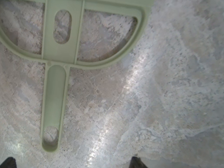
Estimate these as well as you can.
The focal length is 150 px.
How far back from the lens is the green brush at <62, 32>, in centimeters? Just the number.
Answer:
10.2
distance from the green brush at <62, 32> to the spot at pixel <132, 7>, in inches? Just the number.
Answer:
2.0
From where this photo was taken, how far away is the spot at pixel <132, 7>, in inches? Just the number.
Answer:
4.1
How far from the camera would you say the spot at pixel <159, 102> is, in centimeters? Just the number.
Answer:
13.4
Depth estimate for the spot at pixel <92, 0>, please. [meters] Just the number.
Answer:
0.098
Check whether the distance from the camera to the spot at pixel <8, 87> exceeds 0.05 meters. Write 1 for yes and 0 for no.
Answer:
1
